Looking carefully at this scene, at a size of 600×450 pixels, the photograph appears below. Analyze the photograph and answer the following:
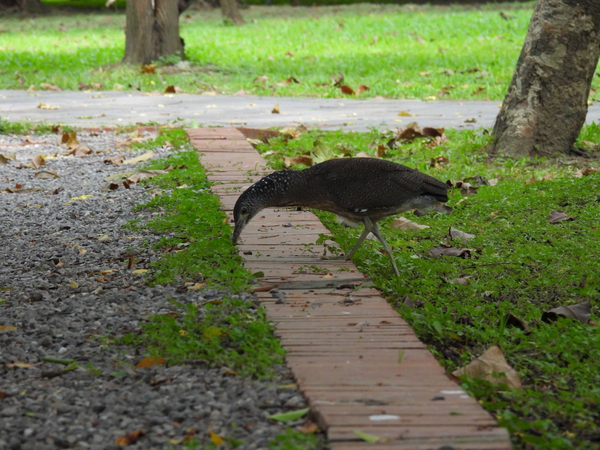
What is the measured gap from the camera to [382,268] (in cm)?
966

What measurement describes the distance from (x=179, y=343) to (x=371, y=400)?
1.40 m

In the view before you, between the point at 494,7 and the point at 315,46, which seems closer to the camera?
the point at 315,46

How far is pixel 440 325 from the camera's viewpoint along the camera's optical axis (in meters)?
7.65

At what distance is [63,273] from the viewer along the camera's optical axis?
9.34 meters

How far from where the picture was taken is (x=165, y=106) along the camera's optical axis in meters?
22.4

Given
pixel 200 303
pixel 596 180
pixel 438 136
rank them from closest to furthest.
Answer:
pixel 200 303 < pixel 596 180 < pixel 438 136

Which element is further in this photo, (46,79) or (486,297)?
(46,79)

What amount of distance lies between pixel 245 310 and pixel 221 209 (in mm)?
3731

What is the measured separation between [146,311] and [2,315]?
772 mm

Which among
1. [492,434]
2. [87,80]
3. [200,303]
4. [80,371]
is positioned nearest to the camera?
[492,434]

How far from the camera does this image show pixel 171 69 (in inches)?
1076

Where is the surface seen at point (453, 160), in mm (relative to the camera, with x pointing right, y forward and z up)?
(1584, 15625, 667)

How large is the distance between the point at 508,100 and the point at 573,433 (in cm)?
981

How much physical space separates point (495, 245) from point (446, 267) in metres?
1.01

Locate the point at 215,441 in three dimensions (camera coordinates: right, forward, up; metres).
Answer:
(-0.30, 5.42, -0.77)

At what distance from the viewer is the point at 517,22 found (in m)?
38.7

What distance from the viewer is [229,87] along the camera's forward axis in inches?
1013

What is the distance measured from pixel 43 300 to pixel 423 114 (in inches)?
514

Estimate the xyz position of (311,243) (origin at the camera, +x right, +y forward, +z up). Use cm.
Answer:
(7, 1005, -12)

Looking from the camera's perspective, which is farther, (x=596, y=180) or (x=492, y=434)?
(x=596, y=180)

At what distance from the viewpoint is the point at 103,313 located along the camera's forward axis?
794 cm

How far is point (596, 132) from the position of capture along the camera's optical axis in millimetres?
16937
